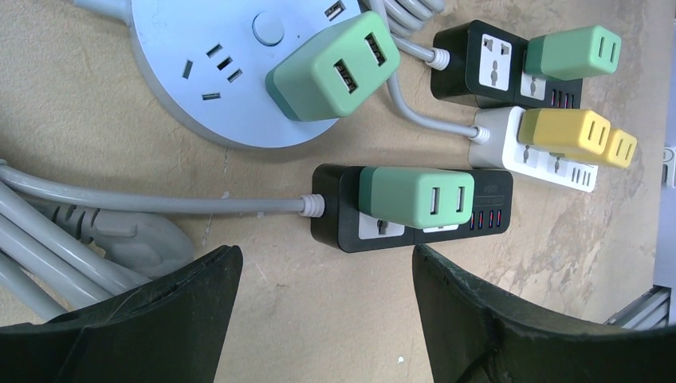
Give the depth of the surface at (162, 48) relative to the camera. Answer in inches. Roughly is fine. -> 5in
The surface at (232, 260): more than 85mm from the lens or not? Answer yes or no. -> Yes
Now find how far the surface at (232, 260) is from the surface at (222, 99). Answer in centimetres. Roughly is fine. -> 7cm
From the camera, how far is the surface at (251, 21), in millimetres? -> 152mm
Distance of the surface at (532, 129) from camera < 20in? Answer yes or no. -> Yes
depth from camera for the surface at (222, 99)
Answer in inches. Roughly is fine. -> 6in
